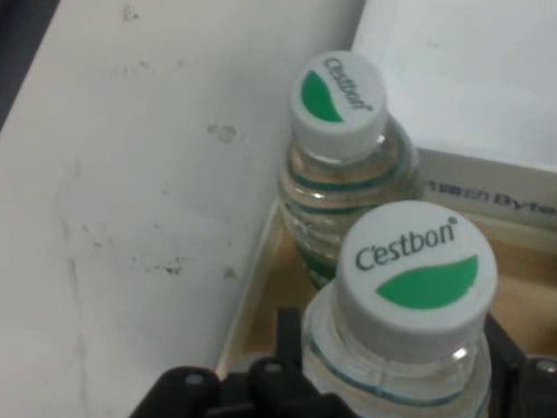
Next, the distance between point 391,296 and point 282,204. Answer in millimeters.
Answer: 141 millimeters.
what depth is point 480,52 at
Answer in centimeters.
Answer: 42.6 centimeters.
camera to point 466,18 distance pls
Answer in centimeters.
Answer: 43.6 centimeters.
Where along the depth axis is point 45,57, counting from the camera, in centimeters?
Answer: 47.6 centimeters.
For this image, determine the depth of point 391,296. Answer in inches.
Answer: 5.4 inches.
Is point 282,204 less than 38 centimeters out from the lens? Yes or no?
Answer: Yes.
